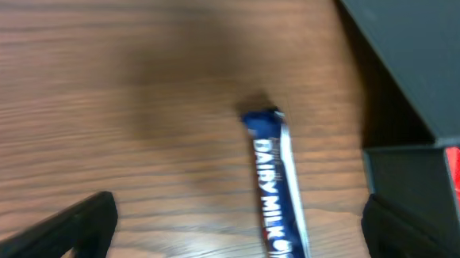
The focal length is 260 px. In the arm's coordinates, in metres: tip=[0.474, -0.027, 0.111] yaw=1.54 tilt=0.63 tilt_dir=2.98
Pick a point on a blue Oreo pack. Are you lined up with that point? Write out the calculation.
Blue Oreo pack: pixel (285, 234)
Going straight down, the gripper lands at: (221, 180)
Offset right in the picture ~ 0.047 m
Offset up in the picture ~ -0.038 m
Picture right, in the arm's axes = (cos(yaw), sin(yaw)) = (cos(1.54), sin(1.54)) = (0.031, 1.000)
Picture up, in the arm's axes = (-sin(yaw), cos(yaw)) = (-1.000, 0.031)
Move = offset right * picture right + offset up * picture up = 0.047 * (0.031, 1.000) + (-0.038) * (-1.000, 0.031) = (0.039, 0.046) m
New position = tip + move = (0.474, -0.027) + (0.039, 0.046) = (0.513, 0.019) m
Length of the move = sqrt(0.039**2 + 0.046**2) = 0.060 m
Lined up (within 0.02 m)? 0.060 >= 0.02, so no
